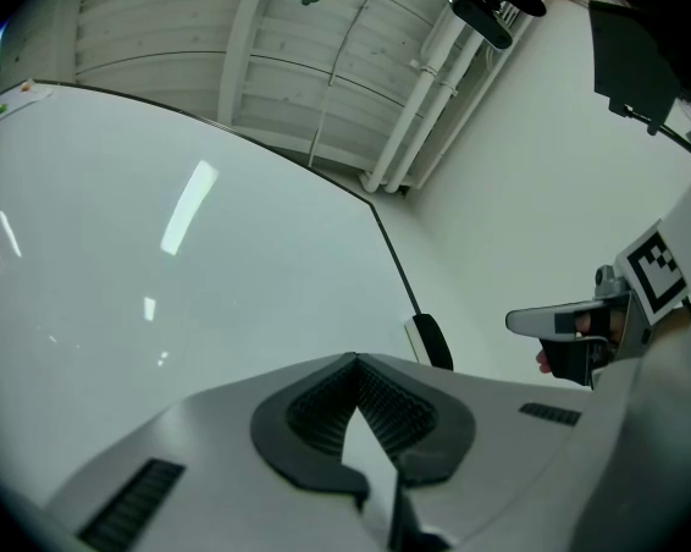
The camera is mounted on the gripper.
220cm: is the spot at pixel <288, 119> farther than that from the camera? nope
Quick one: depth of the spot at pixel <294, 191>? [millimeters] Maybe 344mm.
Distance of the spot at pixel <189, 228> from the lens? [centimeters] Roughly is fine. It's about 18cm away.
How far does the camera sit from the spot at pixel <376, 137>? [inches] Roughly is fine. Maybe 54in.
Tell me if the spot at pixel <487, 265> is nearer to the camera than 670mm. nope
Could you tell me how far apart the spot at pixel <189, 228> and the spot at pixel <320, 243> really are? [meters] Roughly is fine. Close to 0.19m.
